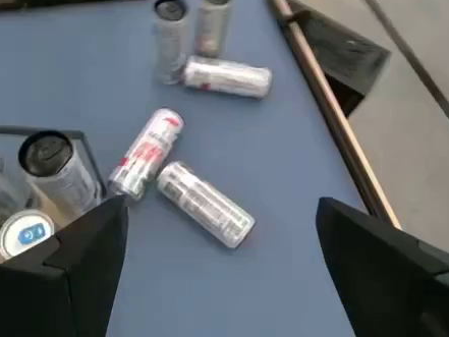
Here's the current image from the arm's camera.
forward gap from the fingertips along the gripper's axis to the black lid seen at (46,148):
8 inches.
L/R of the black lid seen at (46,148) w.r.t. gripper:
Left.
